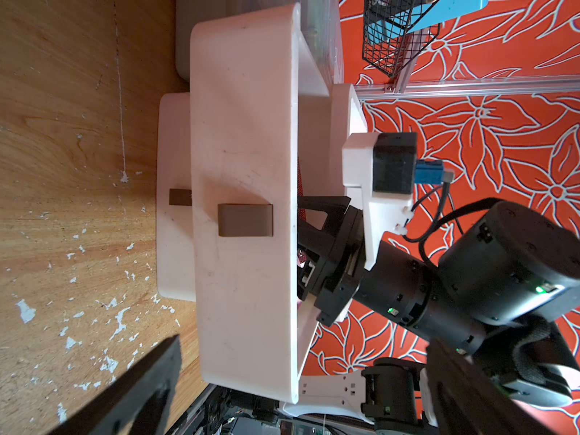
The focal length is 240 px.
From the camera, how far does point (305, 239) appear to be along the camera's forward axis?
0.21 meters

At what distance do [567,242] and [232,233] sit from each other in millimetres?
227

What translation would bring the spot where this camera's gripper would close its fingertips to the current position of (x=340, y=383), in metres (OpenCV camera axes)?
(0.088, 0.234, 0.350)

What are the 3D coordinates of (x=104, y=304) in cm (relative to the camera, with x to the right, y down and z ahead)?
(-20.0, 8.8, 27.3)

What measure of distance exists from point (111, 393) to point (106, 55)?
308 mm

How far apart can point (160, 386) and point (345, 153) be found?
0.467 ft

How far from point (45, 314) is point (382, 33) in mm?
507

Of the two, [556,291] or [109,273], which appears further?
[109,273]

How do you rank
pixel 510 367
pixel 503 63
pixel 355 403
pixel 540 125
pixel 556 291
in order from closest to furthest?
pixel 556 291 → pixel 510 367 → pixel 355 403 → pixel 503 63 → pixel 540 125

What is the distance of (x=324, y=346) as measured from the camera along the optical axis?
2.782ft

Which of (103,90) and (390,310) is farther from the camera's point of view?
(103,90)

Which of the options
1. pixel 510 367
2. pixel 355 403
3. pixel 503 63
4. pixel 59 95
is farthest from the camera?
pixel 503 63

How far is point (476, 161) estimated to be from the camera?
71.1 cm

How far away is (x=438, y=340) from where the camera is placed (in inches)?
3.33

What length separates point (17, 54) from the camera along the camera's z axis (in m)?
0.19

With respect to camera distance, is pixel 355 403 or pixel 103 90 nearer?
pixel 103 90

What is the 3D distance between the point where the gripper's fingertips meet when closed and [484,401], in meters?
0.06

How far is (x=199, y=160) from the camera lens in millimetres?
175

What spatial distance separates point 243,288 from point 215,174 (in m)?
0.08

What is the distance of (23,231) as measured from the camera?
8.06 inches

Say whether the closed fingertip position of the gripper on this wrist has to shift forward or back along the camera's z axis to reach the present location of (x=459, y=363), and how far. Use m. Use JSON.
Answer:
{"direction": "back", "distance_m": 0.023}

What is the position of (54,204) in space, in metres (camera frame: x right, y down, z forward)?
(-0.208, -0.011, 0.222)

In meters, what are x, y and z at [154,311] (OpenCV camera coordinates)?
(-0.184, 0.119, 0.341)

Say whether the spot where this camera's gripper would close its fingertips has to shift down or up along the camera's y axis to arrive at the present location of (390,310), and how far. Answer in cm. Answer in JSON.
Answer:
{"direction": "down", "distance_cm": 2.5}

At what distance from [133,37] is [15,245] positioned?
0.769 ft

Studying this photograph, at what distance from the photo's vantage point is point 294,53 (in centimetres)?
15.3

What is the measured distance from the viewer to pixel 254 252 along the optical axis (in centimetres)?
17.2
